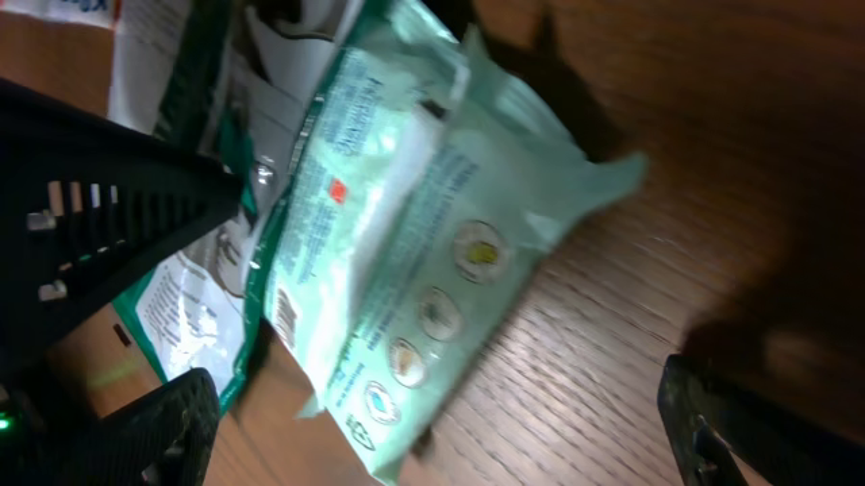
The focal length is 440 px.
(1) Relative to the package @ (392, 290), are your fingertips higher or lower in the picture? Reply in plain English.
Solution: In the picture, the fingertips appear lower than the package @ (392, 290).
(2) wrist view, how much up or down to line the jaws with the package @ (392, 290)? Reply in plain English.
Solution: Relative to where the jaws point in the wrist view, the package @ (392, 290) is 1.6 centimeters up.
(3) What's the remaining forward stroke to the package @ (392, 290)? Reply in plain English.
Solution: To be level with the package @ (392, 290), the gripper must still advance 1.9 centimeters.
